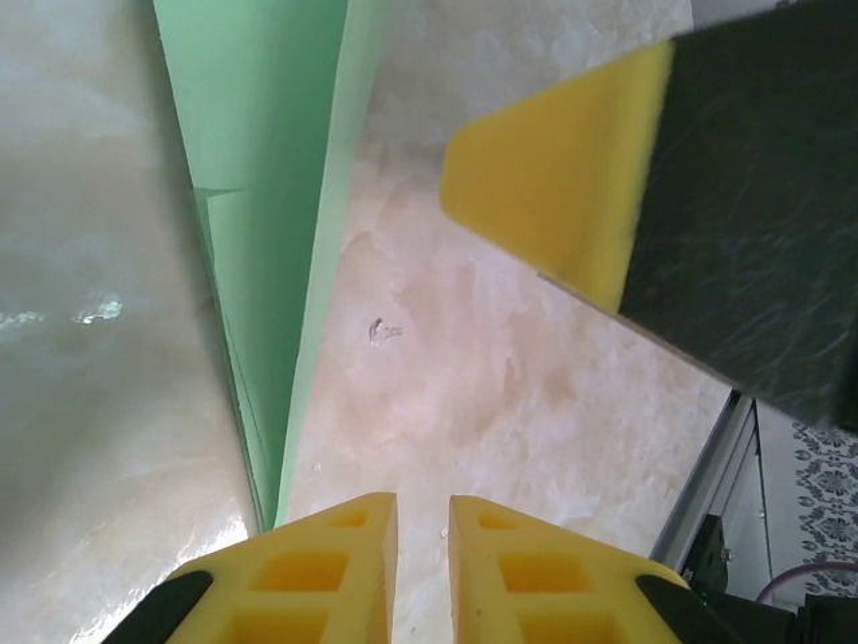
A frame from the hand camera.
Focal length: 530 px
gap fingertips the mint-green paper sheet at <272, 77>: 0.113 m
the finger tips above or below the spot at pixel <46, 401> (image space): below
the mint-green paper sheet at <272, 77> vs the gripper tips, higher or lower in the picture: higher
